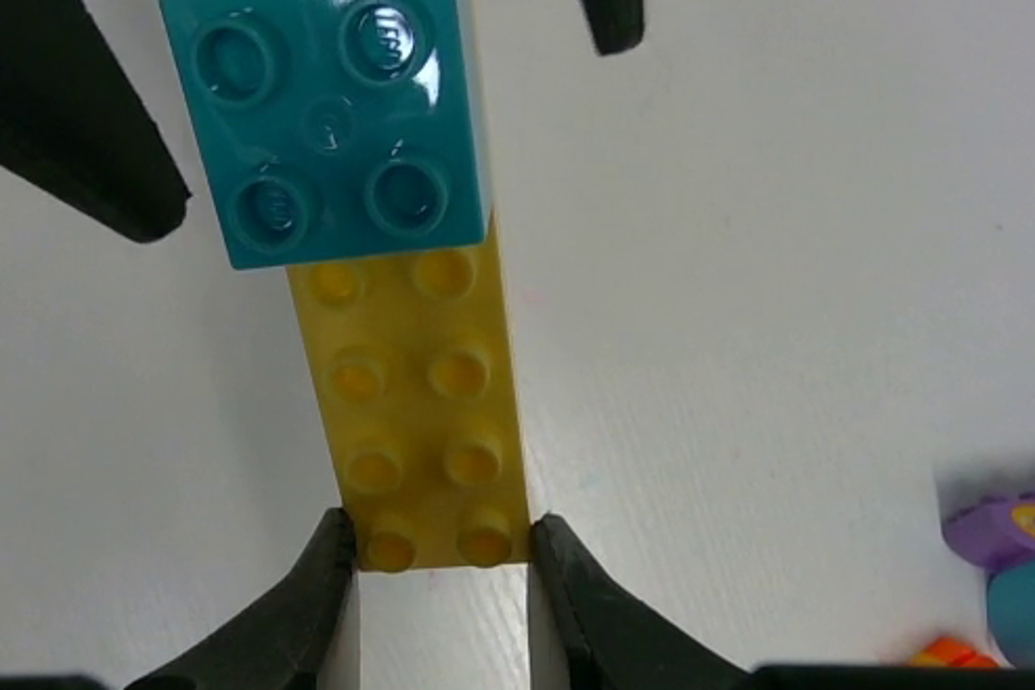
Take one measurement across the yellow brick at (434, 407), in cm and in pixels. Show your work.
True span ≈ 3.0 cm
Endpoints: (325, 430), (513, 391)
Span in pixels = √((513 − 325)² + (430 − 391)²) = 192 px
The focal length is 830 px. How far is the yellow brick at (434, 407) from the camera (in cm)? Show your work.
Distance = focal length × true span / span in pixels = 830 × 3.0 / 192 = 13.0 cm
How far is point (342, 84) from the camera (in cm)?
8.7
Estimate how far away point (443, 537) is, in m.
0.134
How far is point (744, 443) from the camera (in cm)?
31.0
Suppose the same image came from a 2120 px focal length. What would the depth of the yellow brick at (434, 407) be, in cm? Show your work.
Distance = focal length × true span / span in pixels = 2120 × 3.0 / 192 = 33.1 cm
